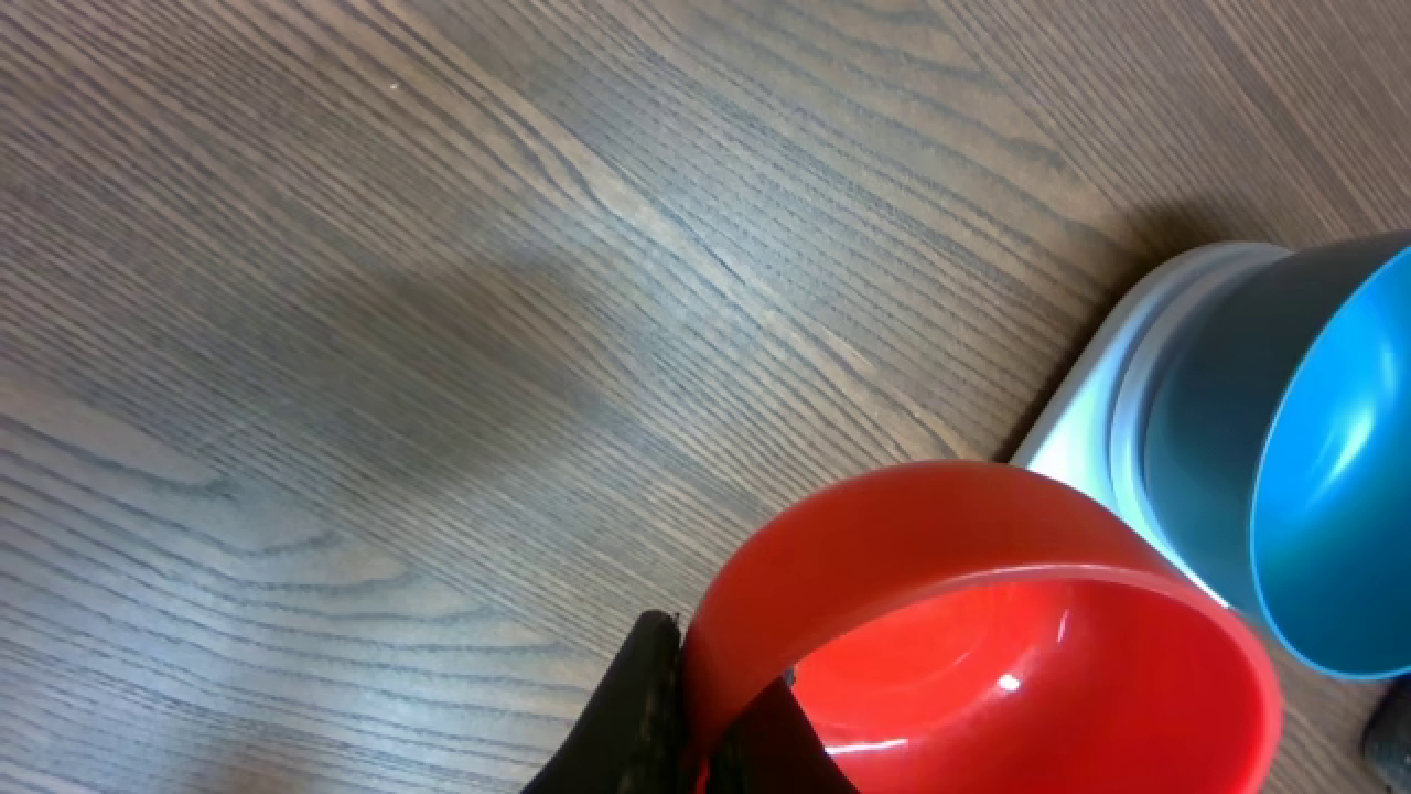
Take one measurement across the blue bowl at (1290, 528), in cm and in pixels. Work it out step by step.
True span ≈ 14.3 cm
Opposite edges: (1277, 263), (1277, 634)
Apparent span = 634 - 263 = 371 px
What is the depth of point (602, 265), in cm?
25.7
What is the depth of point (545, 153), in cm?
24.4
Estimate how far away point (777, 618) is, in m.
0.074
